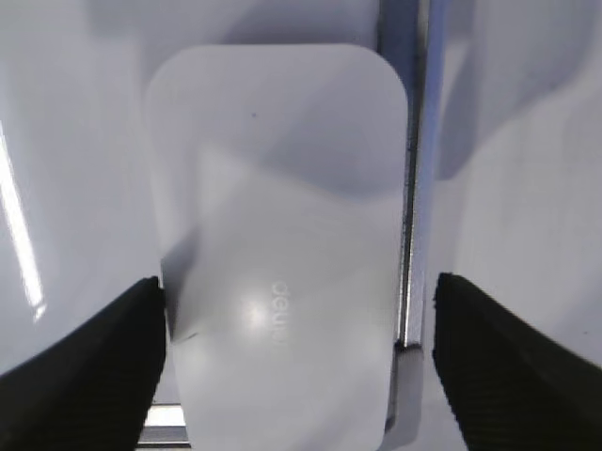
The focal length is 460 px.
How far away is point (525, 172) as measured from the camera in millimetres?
154

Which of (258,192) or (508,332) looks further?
(258,192)

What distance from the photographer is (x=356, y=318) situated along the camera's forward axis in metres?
0.123

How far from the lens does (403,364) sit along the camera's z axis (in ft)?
0.529

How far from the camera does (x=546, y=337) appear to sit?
0.288ft

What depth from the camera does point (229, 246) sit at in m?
0.114

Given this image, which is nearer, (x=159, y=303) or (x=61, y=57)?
(x=159, y=303)

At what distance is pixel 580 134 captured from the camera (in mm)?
149

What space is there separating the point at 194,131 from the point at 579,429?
9.1cm

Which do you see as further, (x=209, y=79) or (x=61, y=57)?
(x=61, y=57)

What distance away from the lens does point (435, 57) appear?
0.135m

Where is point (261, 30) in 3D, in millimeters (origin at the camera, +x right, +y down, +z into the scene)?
(-12, -51, 132)

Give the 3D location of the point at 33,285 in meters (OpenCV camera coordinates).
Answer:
(-0.093, 0.027, 0.161)

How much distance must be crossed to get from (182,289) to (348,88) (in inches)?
2.56

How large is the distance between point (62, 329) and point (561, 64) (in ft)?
0.617

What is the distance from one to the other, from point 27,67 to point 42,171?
0.104 ft

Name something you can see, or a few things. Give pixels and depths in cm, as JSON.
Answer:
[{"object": "eraser", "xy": [273, 159], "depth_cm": 10.9}]

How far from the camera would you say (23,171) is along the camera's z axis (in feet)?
0.482
